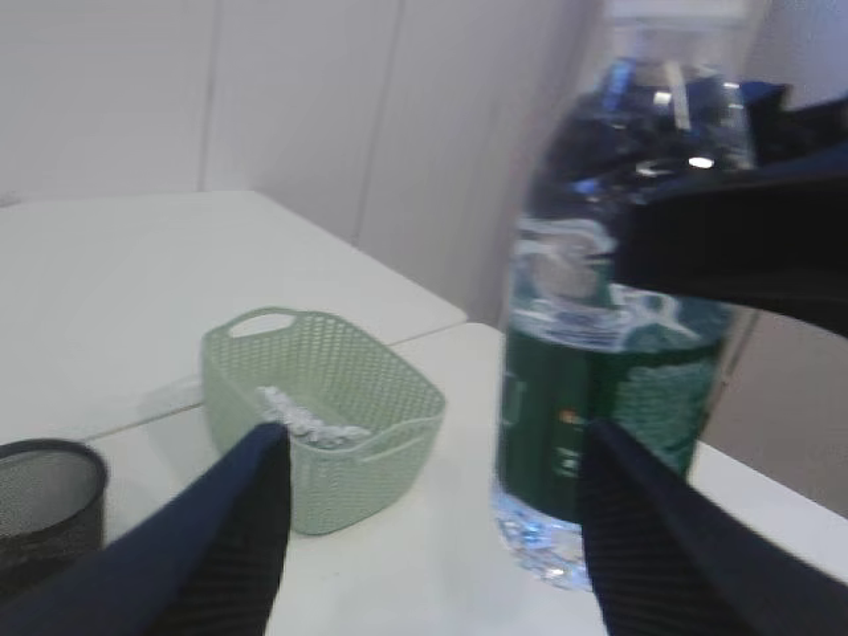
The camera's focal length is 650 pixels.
Prompt: how far forward along the gripper's pointing direction is the bottle relative to the finger tips
[a] 4.6 cm
[b] 1.7 cm
[c] 2.8 cm
[d] 1.0 cm
Response: [a]

Prompt: Give the horizontal offset in the image from the fingertips to the bottle.
[a] left: 4.1 cm
[b] right: 4.1 cm
Response: [b]

